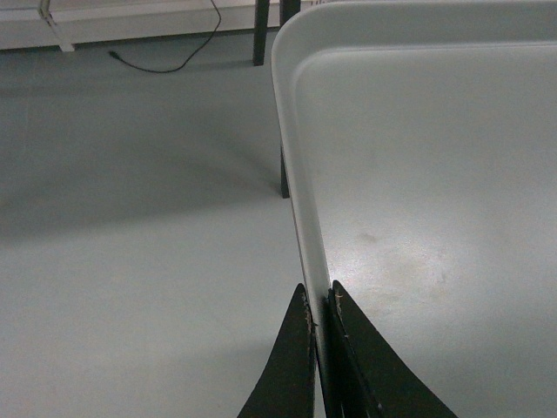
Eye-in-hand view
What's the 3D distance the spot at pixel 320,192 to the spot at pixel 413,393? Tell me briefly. Around 7.1 cm.
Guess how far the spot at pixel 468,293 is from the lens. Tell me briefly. The spot at pixel 468,293 sits about 10.3 cm away.
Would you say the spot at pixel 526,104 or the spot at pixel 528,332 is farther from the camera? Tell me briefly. That's the spot at pixel 526,104.
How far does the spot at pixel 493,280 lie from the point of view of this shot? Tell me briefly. Maybe 10.5 cm.
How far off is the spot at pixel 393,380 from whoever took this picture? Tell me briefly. Roughly 6.4 cm.
